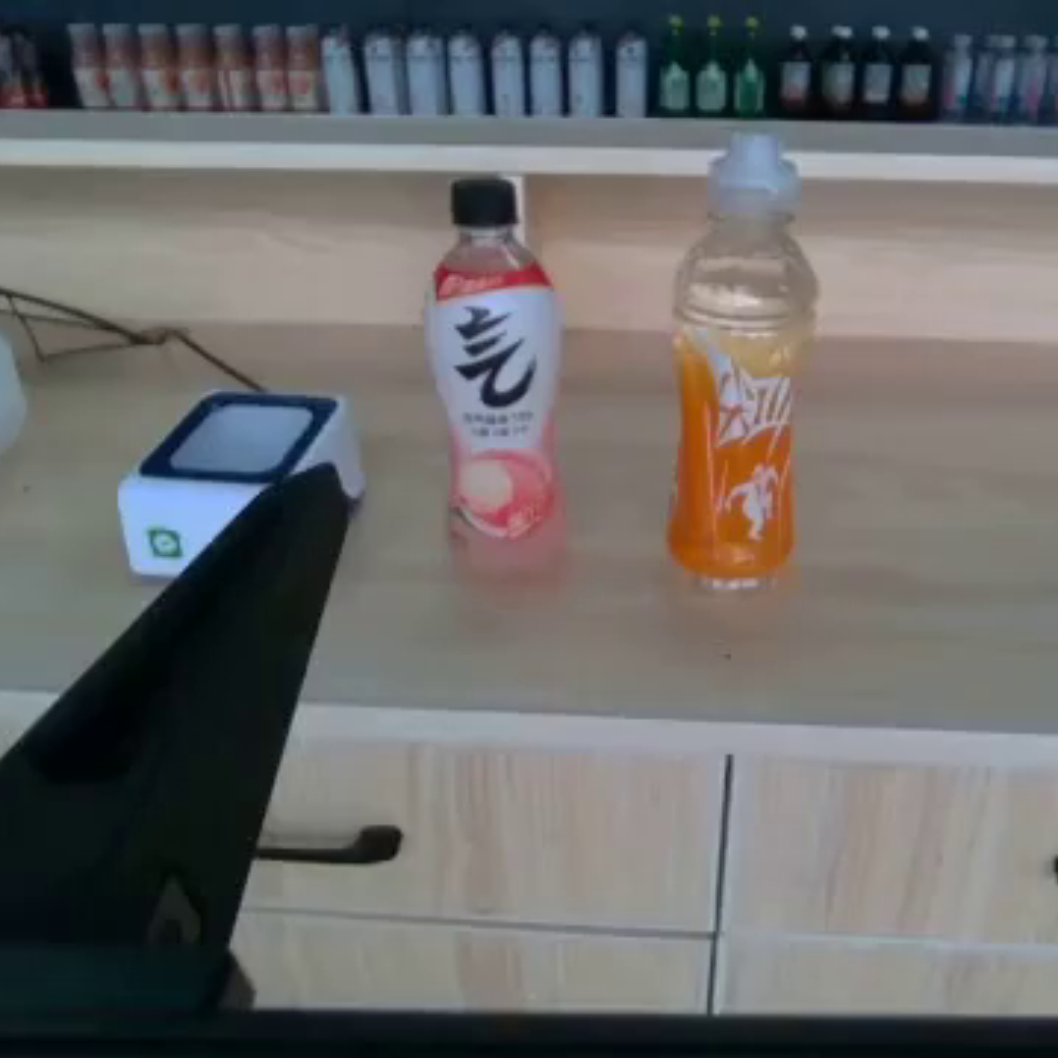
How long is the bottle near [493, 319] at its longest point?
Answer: 0.173 metres.
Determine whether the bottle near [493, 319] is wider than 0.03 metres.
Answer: Yes.
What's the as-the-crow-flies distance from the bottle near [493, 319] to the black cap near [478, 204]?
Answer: 0.051 metres.
